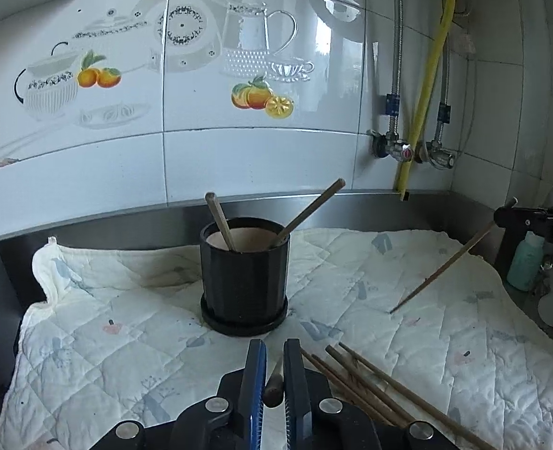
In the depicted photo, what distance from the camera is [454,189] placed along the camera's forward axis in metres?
0.661

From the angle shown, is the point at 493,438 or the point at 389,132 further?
the point at 389,132

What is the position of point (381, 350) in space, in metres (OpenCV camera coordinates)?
(0.127, 0.146, 0.312)

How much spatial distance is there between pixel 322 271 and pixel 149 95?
0.381 meters

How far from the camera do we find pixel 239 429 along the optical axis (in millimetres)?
66

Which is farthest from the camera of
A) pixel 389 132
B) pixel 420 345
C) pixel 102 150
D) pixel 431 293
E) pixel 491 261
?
pixel 491 261

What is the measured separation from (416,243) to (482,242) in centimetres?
19.4

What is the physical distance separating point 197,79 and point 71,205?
26.0cm

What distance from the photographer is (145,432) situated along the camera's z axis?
0.062m

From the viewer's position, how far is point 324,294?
0.417 metres

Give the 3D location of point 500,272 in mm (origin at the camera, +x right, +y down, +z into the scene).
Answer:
(511, 86, 526)

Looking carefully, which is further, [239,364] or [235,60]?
[235,60]

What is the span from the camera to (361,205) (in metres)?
0.535

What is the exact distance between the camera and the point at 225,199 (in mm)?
448

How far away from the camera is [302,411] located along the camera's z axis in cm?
7.1

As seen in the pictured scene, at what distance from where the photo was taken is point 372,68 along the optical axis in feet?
1.542

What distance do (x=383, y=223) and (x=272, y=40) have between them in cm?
40.0

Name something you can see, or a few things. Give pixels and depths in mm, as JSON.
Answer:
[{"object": "chopstick", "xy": [275, 388], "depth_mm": 105}, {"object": "black ribbed holder", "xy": [244, 282], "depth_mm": 311}, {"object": "quilted cloth", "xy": [109, 345], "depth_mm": 289}]
